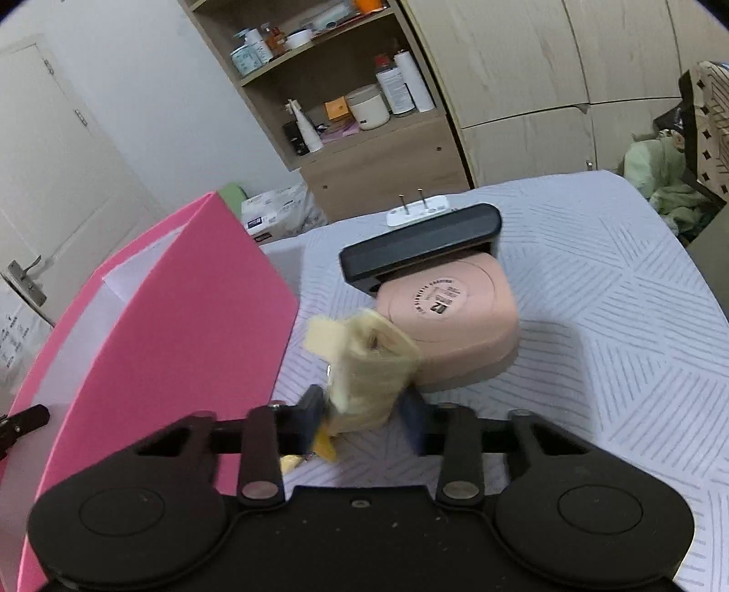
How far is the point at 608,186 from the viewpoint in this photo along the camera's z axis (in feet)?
0.671

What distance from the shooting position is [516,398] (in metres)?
0.141

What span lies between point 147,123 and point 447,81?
1.213 metres

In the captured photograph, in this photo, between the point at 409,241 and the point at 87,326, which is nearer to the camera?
the point at 409,241

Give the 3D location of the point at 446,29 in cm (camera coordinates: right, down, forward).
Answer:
(19.2, -64.0, 54.1)

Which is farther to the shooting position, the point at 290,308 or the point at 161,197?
the point at 161,197

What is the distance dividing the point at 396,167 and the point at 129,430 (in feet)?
2.944

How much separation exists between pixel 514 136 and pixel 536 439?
2.875 ft

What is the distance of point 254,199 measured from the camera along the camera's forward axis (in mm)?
1198

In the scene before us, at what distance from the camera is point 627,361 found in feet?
0.404

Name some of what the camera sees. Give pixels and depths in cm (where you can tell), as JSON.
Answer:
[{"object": "pink case", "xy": [456, 328], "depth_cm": 14.8}, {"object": "pink box", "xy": [182, 328], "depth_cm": 14.9}, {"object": "white plug", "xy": [417, 212]}]

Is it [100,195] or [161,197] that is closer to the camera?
[100,195]

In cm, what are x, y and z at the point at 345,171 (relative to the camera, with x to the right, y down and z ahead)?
(-4.2, -40.6, 89.2)

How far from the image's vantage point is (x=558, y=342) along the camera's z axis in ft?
0.488

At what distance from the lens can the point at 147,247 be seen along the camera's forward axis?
232mm

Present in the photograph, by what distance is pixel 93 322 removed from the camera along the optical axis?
0.842ft

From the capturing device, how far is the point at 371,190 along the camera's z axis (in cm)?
92.6

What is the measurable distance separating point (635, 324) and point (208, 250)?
0.759 ft
